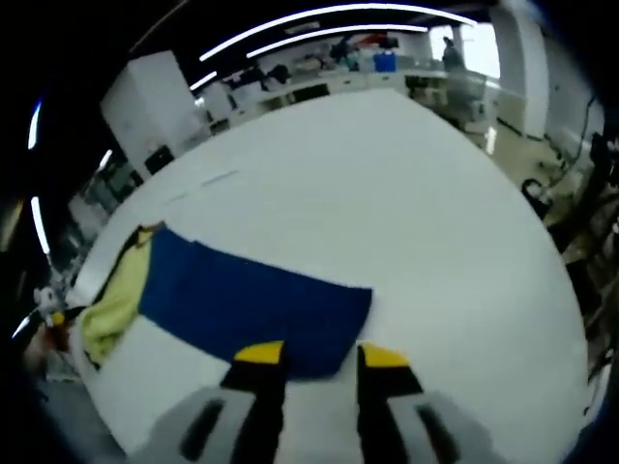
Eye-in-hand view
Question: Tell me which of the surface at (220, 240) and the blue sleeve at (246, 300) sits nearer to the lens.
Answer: The blue sleeve at (246, 300) is in front.

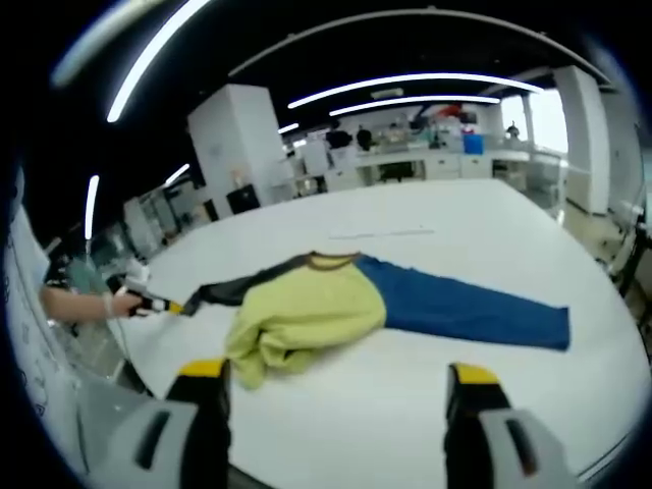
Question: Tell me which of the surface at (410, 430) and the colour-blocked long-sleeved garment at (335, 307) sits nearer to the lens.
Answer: The surface at (410, 430) is in front.

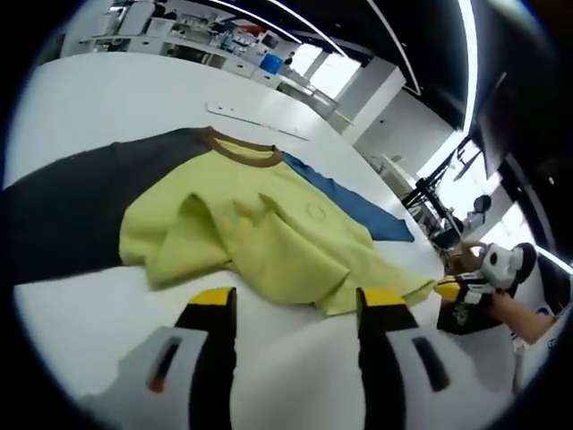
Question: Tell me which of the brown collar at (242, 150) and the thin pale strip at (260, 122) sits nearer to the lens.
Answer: The brown collar is in front.

